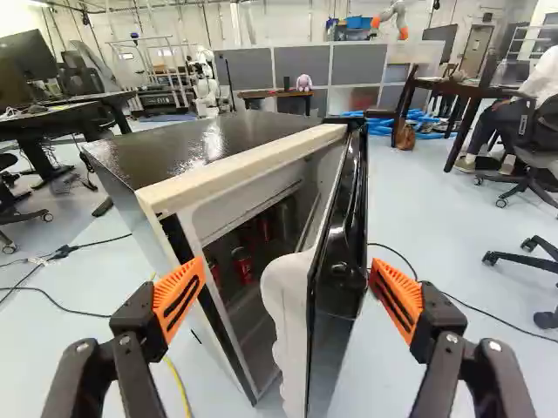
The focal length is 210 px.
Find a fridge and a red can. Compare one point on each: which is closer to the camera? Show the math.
Fridge: pixel (255, 192), depth ≈ 44.0 cm
Red can: pixel (241, 257), depth ≈ 56.6 cm
Depths: 44.0 < 56.6
Answer: fridge
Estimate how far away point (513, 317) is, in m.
0.894
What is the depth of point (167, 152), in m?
0.347
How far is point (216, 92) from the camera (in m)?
2.620
